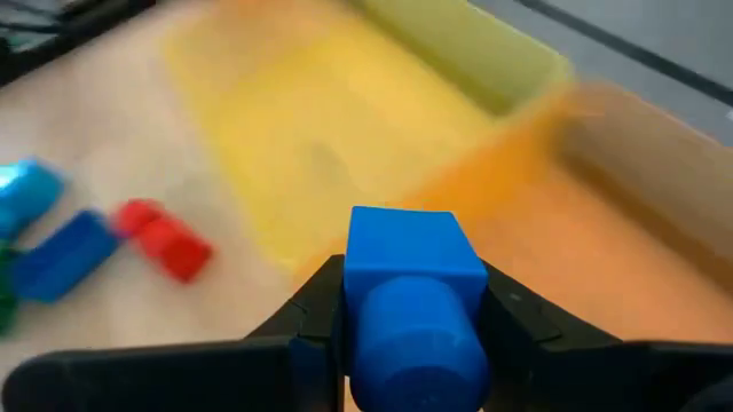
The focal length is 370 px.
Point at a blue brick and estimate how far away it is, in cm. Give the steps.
Position in the image: (414, 269)
Endpoints: (345, 260), (482, 264)
Apparent span = sqrt((482 - 345)^2 + (264 - 260)^2) = 137 px
True span: about 3.2 cm
Depth = focal length * true span / apparent span = 370 * 3.2 / 137 = 8.6 cm
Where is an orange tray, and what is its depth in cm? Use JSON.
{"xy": [538, 218], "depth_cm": 21.8}
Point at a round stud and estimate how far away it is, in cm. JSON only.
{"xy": [418, 337], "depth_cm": 7.1}
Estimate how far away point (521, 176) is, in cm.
22.0
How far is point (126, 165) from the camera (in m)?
0.314
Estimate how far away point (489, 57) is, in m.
0.229
